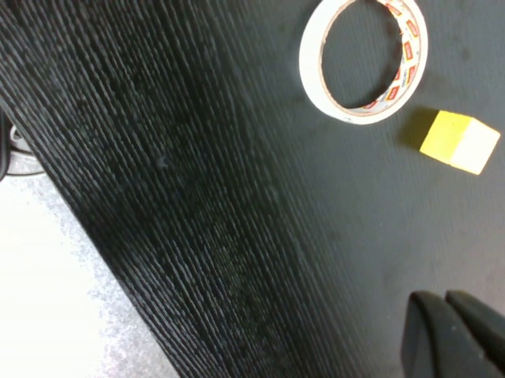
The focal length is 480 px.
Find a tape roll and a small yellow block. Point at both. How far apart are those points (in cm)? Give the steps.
Tape roll: at (391, 98), depth ≈ 38.3 cm
Small yellow block: at (458, 141), depth ≈ 39.0 cm
Gap across the image ≈ 6.6 cm
Depth gap = 39.0 - 38.3 = 0.7 cm
Total distance = √(gap across the image² + depth gap²) = √(6.6² + 0.7²) = 6.6 cm
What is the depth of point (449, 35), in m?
0.398
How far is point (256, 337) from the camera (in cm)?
41.6
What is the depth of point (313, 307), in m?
0.431
